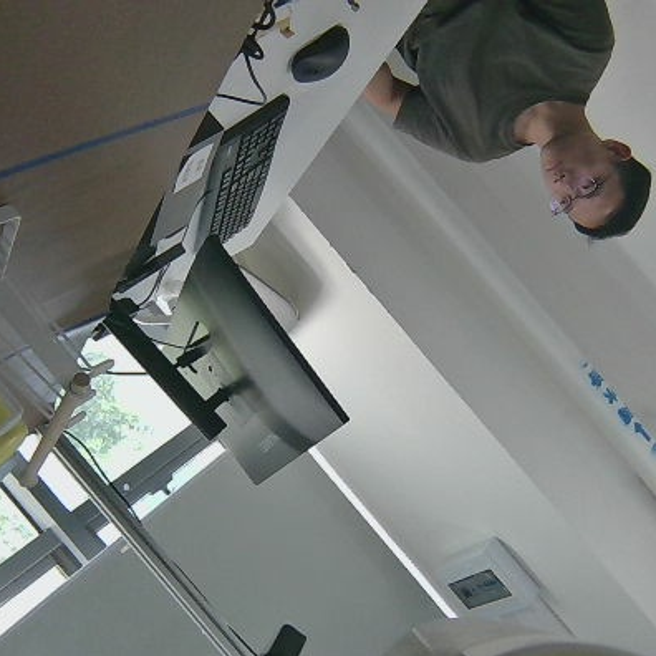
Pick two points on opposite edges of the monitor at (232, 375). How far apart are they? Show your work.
True size ≈ 30.8 cm
Endpoints: (178, 303), (295, 457)
Size in the image = sqrt((295 - 178)^2 + (457 - 303)^2) = 193 px
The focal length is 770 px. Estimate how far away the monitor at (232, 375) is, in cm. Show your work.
Distance = focal length * true size / size in the image = 770 * 30.8 / 193 = 122.9 cm
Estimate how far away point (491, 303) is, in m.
2.565
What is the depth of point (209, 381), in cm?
131.0
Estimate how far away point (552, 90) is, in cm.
167.8
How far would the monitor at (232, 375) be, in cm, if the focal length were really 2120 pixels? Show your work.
Distance = focal length * true size / size in the image = 2120 * 30.8 / 193 = 338.3 cm
